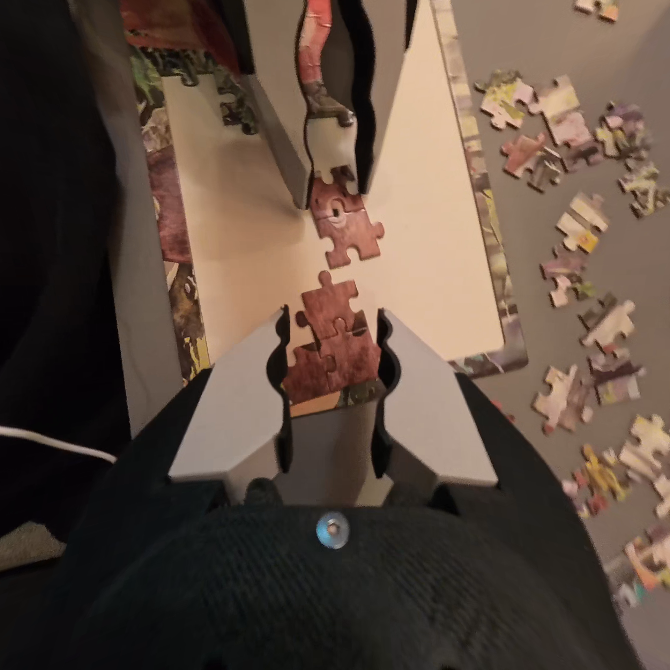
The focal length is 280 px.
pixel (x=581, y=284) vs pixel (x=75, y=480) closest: Pixel (x=75, y=480).
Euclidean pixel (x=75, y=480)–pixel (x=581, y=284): 0.341 m.
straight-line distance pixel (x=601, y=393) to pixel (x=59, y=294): 0.327 m.
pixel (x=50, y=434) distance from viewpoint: 0.138 m.
